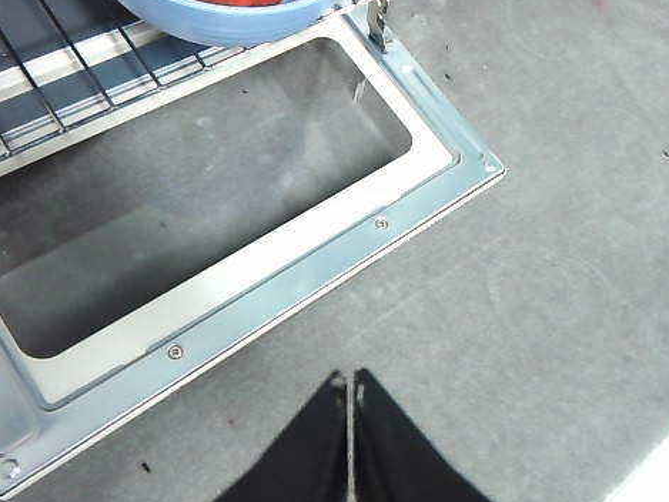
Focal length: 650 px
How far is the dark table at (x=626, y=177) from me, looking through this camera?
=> About 44 cm from the camera.
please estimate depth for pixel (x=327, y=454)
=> Looks like 9 cm.
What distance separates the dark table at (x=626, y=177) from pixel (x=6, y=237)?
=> Looks like 38 cm.
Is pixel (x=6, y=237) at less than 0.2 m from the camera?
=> no
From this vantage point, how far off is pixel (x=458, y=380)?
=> 36 cm or so.
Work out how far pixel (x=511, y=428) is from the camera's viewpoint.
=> I'd estimate 35 cm.
